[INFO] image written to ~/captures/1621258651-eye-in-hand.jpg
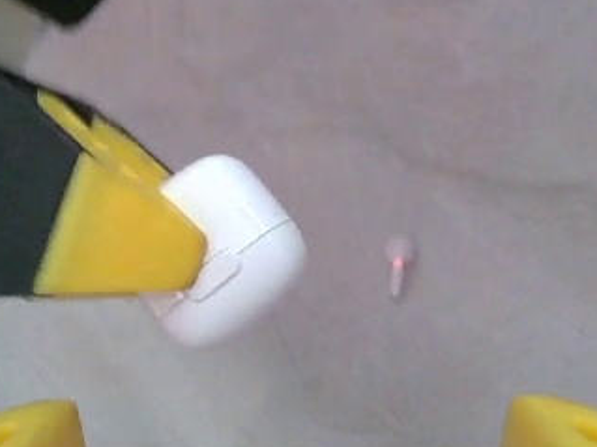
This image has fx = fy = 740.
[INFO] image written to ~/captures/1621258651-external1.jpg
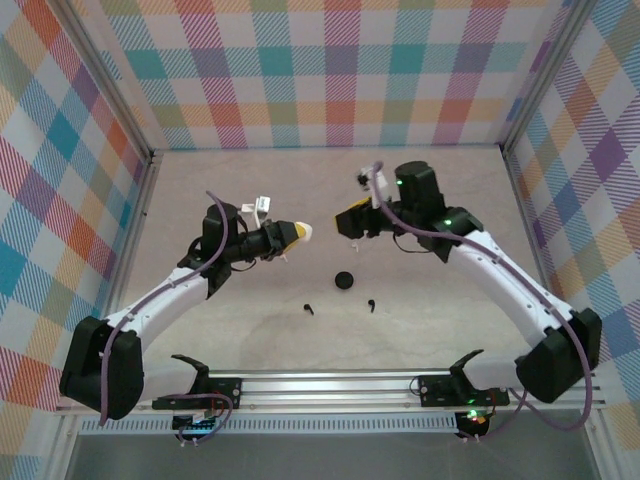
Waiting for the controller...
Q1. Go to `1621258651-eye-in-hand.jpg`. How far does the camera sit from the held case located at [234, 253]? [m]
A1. 0.184 meters.

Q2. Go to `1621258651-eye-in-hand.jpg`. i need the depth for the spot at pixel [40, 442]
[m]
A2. 0.080 meters.

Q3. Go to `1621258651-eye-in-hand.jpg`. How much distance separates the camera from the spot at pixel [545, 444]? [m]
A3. 0.081 meters.

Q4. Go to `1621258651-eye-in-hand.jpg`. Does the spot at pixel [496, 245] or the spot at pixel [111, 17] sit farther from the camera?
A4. The spot at pixel [111, 17].

